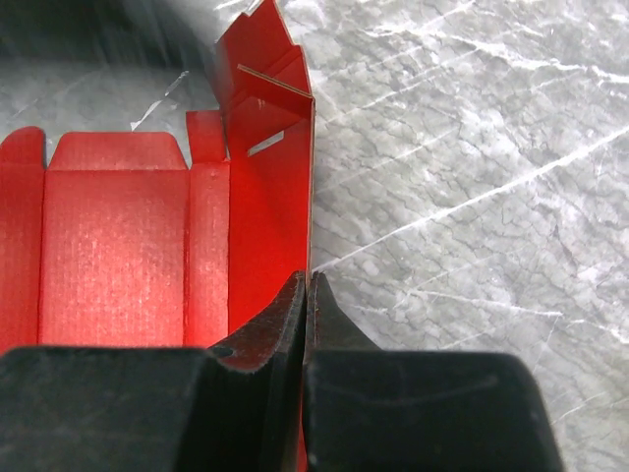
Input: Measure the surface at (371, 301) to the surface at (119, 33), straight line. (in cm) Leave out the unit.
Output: 20.8
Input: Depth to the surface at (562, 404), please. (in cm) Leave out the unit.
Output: 23.2
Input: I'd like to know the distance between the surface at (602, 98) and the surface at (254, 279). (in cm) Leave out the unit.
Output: 22.7
